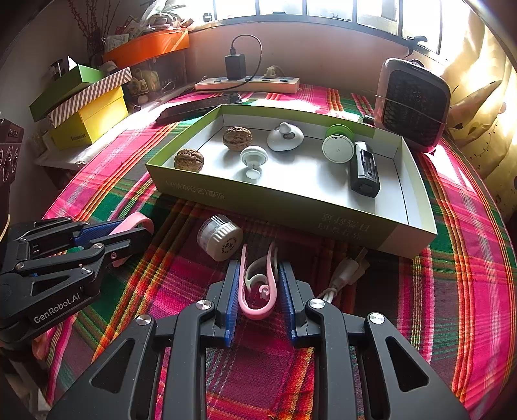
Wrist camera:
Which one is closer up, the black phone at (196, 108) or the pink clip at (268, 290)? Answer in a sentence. Of the black phone at (196, 108) and the pink clip at (268, 290), the one in front from the camera's view is the pink clip.
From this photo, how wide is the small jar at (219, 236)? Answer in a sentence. The span of the small jar at (219, 236) from edge to edge is 2.8 centimeters.
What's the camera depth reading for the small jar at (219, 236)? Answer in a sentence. The small jar at (219, 236) appears at a camera distance of 11.7 centimeters.
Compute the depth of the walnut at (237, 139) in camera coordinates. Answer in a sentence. Measured from the camera, the walnut at (237, 139) is 19.8 centimeters away.
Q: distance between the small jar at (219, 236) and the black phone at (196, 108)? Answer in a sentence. The real-world distance between the small jar at (219, 236) and the black phone at (196, 108) is approximately 28.6 centimeters.
